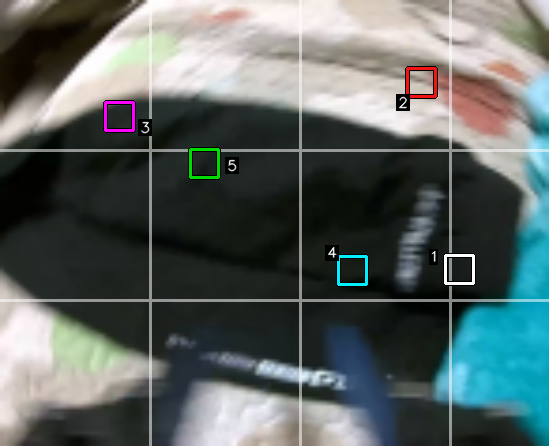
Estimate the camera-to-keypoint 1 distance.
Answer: around 166 millimetres
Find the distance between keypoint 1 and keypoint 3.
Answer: around 281 millimetres
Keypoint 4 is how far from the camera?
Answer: around 186 millimetres
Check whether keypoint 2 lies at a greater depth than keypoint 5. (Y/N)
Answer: Y
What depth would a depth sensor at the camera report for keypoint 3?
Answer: around 249 millimetres
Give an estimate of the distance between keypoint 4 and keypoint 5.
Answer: around 126 millimetres
